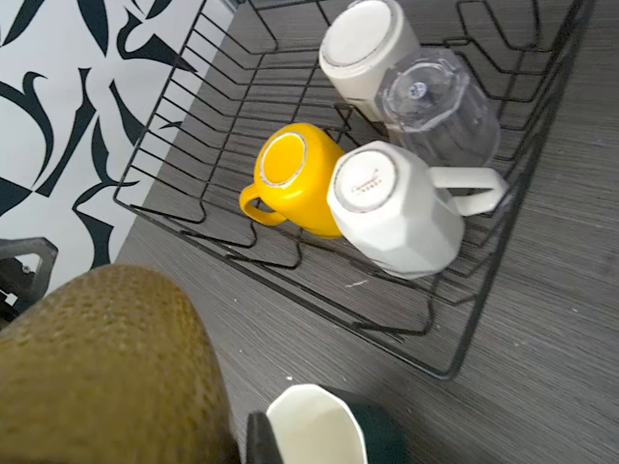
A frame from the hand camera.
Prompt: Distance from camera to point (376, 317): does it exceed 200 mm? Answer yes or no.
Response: yes

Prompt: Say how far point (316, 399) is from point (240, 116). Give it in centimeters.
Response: about 41.4 cm

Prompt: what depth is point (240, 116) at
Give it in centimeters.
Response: about 59.6 cm

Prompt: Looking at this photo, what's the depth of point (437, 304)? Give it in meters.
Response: about 0.386 m

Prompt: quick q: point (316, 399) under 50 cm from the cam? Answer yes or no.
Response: yes

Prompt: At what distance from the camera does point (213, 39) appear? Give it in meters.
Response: about 0.720 m

